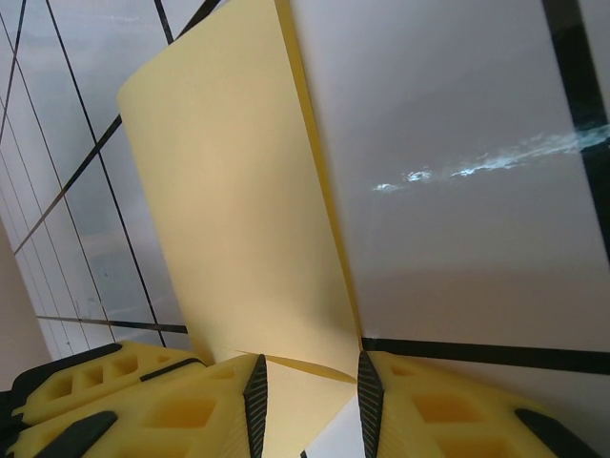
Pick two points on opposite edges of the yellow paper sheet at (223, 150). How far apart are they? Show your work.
Real size ≈ 10.4 cm
Opposite edges: (197, 26), (268, 354)
Apparent size = √((268 − 197)² + (354 − 26)²) = 336 px
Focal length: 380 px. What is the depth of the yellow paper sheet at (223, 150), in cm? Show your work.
Distance = focal length × real size / apparent size = 380 × 10.4 / 336 = 11.8 cm
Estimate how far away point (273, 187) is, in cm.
10.4
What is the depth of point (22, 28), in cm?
23.3
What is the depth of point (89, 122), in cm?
19.5
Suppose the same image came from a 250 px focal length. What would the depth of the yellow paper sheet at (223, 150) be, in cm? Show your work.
Distance = focal length × real size / apparent size = 250 × 10.4 / 336 = 7.7 cm
